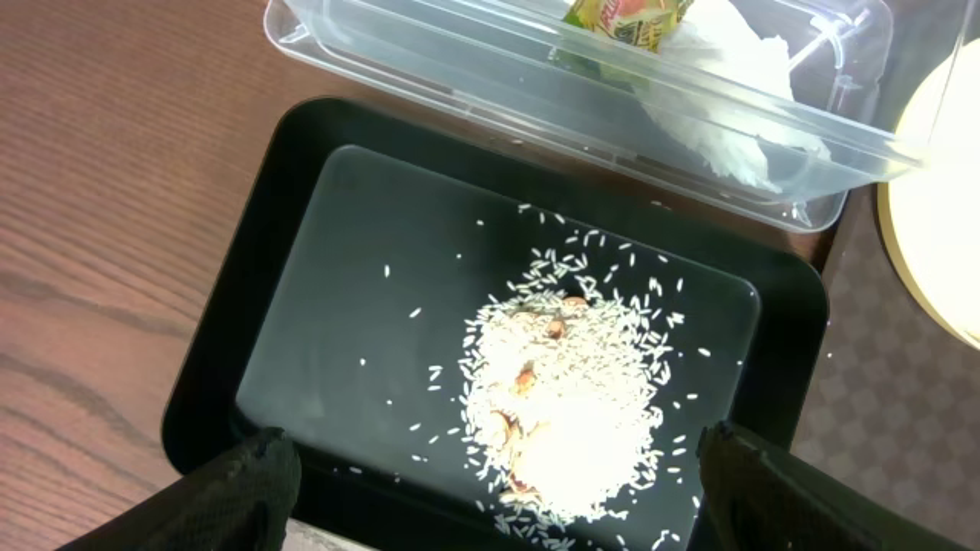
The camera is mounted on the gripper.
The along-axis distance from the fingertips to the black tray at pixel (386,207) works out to nineteen centimetres.
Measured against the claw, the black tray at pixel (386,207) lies left.
